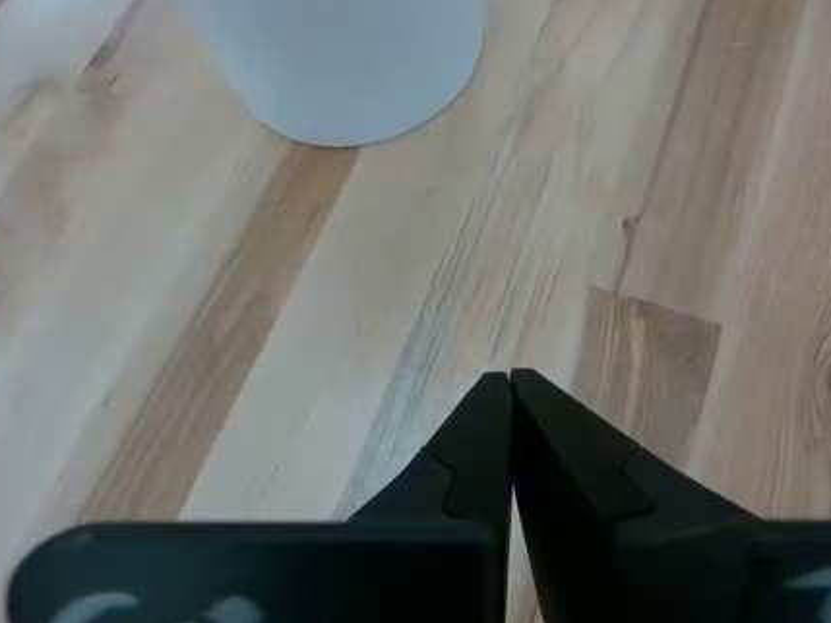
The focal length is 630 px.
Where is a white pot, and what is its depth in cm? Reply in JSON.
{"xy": [339, 31], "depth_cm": 17.7}
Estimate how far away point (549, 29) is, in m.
0.231
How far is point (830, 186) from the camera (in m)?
0.194
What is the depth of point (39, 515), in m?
0.189
